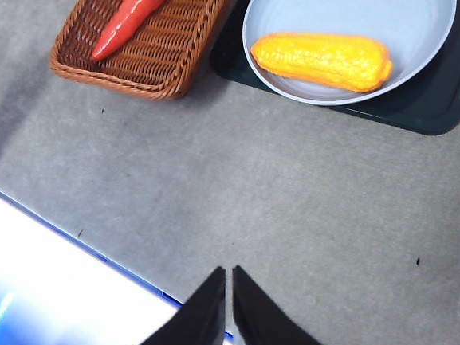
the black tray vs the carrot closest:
the black tray
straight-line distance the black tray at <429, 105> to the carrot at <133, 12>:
342 mm
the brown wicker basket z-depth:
426 mm
